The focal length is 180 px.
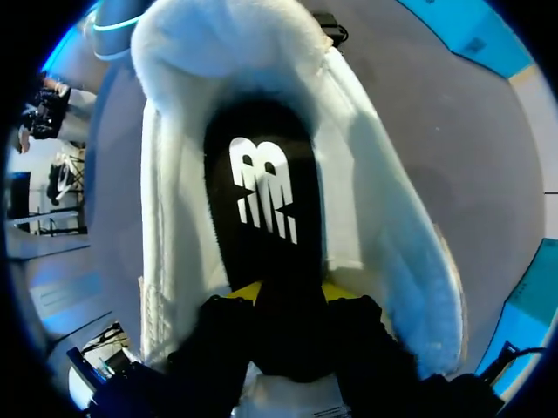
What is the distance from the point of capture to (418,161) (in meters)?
0.121

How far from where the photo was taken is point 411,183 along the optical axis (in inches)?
4.66

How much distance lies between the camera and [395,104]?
120 millimetres

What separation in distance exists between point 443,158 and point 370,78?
97 millimetres

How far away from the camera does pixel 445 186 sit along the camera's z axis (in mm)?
119

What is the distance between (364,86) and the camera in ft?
0.398

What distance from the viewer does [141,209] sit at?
143mm

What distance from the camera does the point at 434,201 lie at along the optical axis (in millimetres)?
121

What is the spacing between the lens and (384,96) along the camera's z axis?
120 millimetres

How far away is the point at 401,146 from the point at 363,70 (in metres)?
0.081

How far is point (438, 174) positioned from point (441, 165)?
1.0 cm

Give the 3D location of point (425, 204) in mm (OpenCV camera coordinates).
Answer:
(111, -8, 122)

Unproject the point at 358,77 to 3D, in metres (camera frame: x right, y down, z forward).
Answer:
(0.060, -0.121, 0.121)

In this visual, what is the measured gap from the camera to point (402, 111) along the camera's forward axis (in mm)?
119

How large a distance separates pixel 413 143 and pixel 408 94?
53 mm

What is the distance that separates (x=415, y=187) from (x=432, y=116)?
8.0 centimetres

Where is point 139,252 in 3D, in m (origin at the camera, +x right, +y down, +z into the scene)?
(-0.165, 0.042, 0.145)
